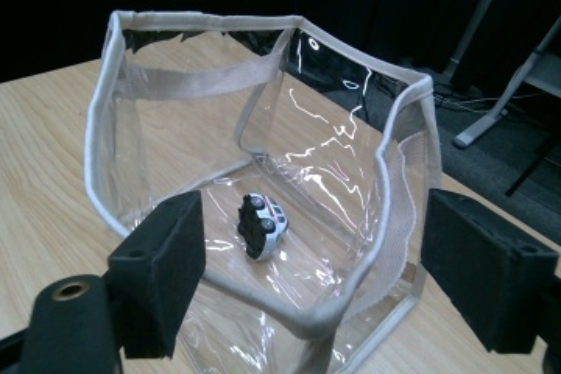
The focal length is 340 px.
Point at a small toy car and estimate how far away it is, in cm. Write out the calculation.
Pixel: (262, 218)
Opposite edges: (246, 246), (272, 200)
Size in pixels = sqrt((272 - 246)^2 + (246 - 200)^2) = 53 px
Real size ≈ 5.2 cm
Distance = focal length * real size / size in pixels = 340 * 5.2 / 53 = 33.4 cm
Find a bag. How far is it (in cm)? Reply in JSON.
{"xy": [329, 103], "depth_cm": 52.9}
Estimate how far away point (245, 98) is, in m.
0.351
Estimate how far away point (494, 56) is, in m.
1.728
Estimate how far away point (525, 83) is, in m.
1.629
